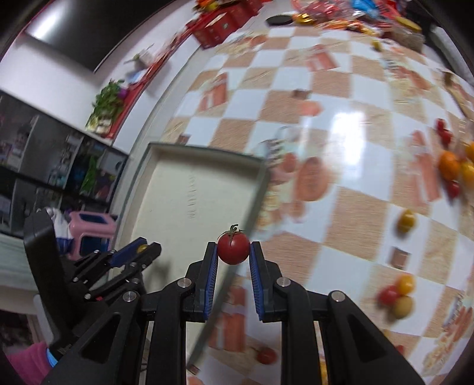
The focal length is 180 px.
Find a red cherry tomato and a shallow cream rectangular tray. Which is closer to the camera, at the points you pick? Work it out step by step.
Red cherry tomato: pixel (233, 243), depth ≈ 11.3 cm
Shallow cream rectangular tray: pixel (186, 195), depth ≈ 25.2 cm
Comparison: 11.3 < 25.2
Closer: red cherry tomato
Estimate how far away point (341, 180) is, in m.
0.172
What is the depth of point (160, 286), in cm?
23.6
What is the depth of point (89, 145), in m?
1.031
